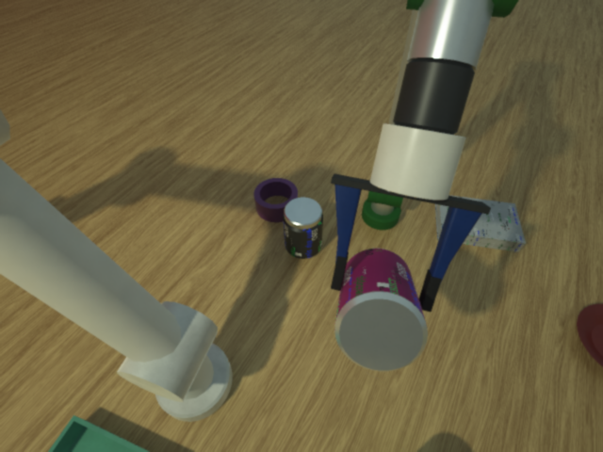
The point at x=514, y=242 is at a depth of 72.8 cm.
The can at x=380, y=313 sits 27.0 cm from the camera.
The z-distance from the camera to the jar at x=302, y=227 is 66.0 cm.
